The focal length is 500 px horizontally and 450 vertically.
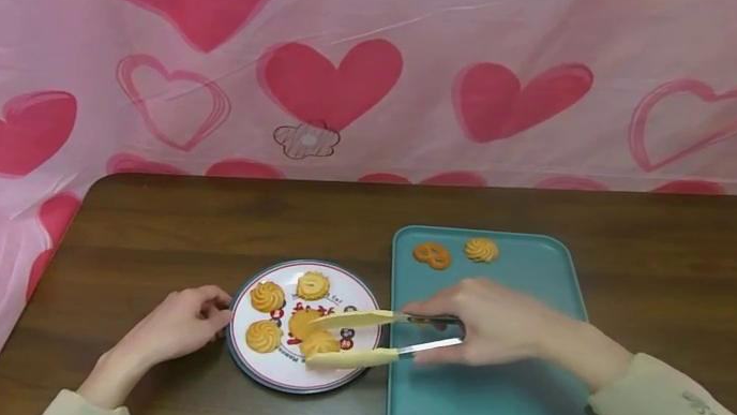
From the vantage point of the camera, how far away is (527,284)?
623 millimetres

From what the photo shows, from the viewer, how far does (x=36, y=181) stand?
1.927ft

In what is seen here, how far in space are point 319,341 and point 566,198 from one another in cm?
45.4

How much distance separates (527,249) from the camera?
668 millimetres

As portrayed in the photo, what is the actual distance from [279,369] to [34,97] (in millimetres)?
423

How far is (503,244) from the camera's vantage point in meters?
0.672

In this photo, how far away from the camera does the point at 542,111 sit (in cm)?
62.8

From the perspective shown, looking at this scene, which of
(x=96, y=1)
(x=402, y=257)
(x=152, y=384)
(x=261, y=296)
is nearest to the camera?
(x=96, y=1)

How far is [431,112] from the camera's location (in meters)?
0.616

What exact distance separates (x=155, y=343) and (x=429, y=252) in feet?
1.155

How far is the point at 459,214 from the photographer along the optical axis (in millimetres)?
722

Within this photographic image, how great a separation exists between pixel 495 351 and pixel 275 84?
38.4cm

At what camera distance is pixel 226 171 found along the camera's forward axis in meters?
0.729

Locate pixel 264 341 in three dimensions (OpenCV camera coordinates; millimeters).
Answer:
(-116, 166, 543)

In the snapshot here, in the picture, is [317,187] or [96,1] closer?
[96,1]

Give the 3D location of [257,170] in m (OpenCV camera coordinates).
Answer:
(-0.167, -0.062, 0.731)

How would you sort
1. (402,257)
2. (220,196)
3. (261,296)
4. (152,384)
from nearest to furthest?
(152,384) → (261,296) → (402,257) → (220,196)

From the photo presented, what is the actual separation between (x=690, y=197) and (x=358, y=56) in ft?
1.898

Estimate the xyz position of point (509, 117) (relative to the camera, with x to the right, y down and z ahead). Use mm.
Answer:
(170, -122, 632)

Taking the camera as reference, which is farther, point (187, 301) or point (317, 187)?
point (317, 187)

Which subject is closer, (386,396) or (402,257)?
(386,396)

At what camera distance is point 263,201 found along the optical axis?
717 millimetres

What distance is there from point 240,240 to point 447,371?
1.017 feet
